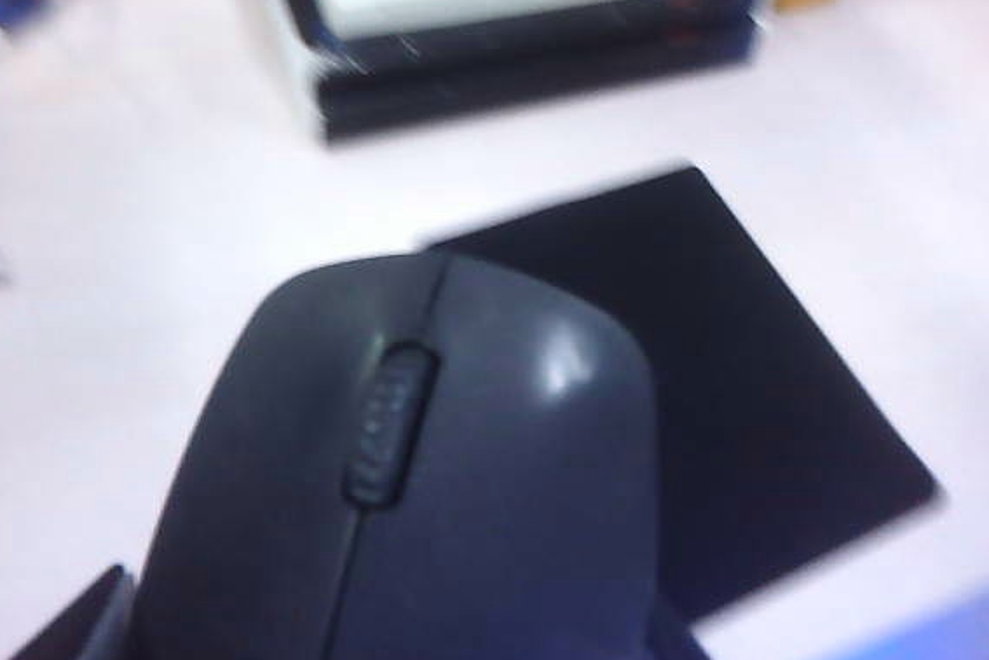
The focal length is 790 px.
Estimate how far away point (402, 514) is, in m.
0.084
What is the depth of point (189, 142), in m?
0.441
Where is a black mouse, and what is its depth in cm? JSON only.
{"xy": [414, 493], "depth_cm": 8.5}
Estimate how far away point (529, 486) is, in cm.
8.5
